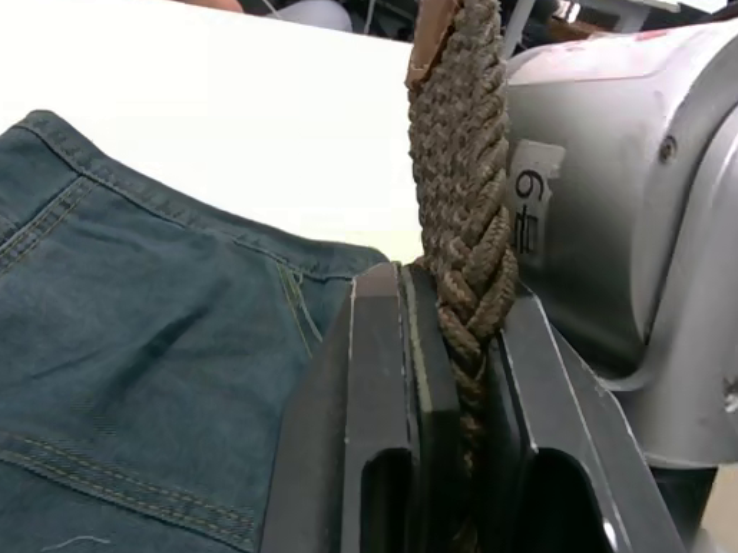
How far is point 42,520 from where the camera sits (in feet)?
0.67

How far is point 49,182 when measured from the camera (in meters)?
0.32

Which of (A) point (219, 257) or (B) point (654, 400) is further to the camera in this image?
(A) point (219, 257)

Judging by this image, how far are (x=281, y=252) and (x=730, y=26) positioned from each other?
25.9 centimetres

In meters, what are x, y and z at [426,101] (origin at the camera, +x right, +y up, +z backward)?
(0.008, 0.026, -0.084)

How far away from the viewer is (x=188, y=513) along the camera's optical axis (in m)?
0.21

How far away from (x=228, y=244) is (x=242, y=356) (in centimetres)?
7.9

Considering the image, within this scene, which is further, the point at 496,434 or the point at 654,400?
the point at 654,400

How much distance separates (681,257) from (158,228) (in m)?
0.29

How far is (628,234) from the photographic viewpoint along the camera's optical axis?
0.09 m

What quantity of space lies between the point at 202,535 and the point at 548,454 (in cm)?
18.8

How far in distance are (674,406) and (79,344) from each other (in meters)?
0.24

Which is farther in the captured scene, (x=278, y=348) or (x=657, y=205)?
(x=278, y=348)

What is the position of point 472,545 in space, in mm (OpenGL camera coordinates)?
(13, -33, -68)

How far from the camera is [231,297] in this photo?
0.30 metres

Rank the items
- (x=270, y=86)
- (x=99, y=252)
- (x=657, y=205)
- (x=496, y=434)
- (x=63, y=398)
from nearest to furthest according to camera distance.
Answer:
(x=496, y=434), (x=657, y=205), (x=63, y=398), (x=99, y=252), (x=270, y=86)

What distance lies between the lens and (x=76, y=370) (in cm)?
24.8

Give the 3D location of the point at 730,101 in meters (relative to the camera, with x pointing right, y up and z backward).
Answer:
(0.063, 0.031, -0.096)

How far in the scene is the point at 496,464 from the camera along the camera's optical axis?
6.2 cm

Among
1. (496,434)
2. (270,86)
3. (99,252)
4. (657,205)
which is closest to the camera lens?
(496,434)

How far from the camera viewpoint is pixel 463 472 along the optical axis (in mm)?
66

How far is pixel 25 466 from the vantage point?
0.710ft

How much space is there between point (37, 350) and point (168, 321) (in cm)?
5.5
